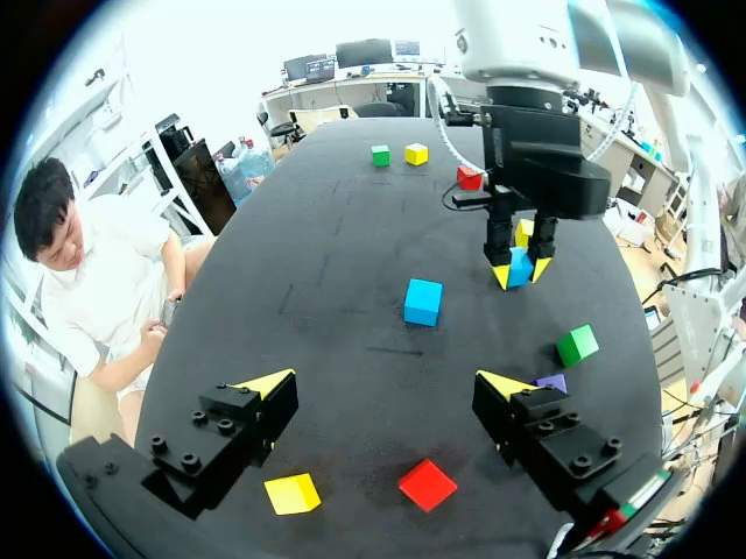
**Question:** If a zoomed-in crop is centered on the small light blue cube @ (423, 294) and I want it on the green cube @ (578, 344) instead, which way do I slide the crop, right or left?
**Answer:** Right

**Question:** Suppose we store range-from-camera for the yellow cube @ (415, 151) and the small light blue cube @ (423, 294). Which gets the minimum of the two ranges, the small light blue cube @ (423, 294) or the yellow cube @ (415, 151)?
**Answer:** The small light blue cube

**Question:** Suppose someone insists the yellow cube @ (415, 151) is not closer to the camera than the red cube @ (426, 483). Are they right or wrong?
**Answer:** Right

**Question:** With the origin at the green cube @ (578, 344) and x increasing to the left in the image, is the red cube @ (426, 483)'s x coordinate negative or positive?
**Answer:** Positive

